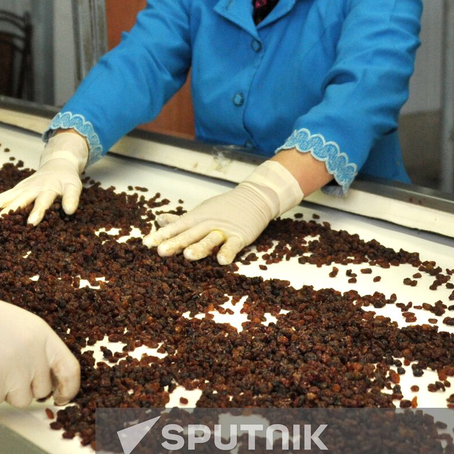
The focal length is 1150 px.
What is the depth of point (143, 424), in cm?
122.8
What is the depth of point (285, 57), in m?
1.920
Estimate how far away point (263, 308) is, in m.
1.445
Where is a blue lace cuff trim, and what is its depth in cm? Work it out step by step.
Pixel: (324, 156)
Edges: (294, 132), (352, 181)
Apparent size = √((352 - 294)² + (181 - 132)²) = 76 px
Physical size ≈ 11.2 cm
Distance from the camera = focal length × physical size / apparent size = 1150 × 11.2 / 76 = 169.5 cm
